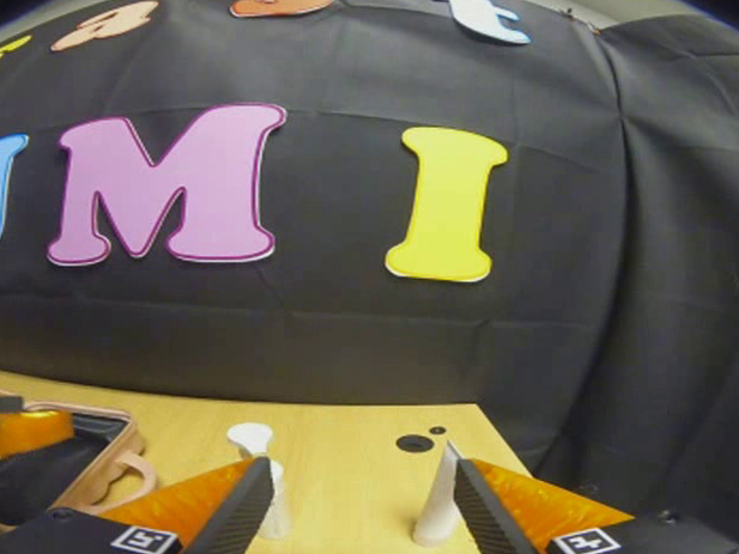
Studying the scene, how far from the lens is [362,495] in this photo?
0.337 m

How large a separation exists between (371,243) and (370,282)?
0.065 metres

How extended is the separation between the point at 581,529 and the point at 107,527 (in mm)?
133

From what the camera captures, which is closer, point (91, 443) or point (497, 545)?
point (497, 545)

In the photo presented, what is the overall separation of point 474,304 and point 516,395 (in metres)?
0.240

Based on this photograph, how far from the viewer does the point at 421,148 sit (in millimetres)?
481

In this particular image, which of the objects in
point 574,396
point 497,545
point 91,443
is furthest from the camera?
point 574,396

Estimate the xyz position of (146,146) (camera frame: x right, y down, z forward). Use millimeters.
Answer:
(-316, -242, 415)

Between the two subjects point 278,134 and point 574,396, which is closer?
point 278,134

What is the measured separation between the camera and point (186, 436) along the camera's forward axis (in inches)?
16.71

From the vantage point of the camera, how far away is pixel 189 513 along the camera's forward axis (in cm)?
7.6

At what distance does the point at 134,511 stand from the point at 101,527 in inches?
0.83

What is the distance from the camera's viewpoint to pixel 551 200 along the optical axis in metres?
0.528

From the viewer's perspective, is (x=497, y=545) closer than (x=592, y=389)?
Yes

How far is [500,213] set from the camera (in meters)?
0.522

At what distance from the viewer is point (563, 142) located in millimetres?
506

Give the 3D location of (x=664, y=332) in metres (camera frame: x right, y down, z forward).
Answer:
(0.552, 0.074, 0.489)

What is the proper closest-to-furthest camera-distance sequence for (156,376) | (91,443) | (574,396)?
1. (91,443)
2. (156,376)
3. (574,396)

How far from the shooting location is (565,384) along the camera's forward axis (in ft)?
2.057

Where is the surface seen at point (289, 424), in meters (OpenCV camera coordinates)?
(-0.122, 0.247, 0.495)

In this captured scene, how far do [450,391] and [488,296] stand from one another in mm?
202

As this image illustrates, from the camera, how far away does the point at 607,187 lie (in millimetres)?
536

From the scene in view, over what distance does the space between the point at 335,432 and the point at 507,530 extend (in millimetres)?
457
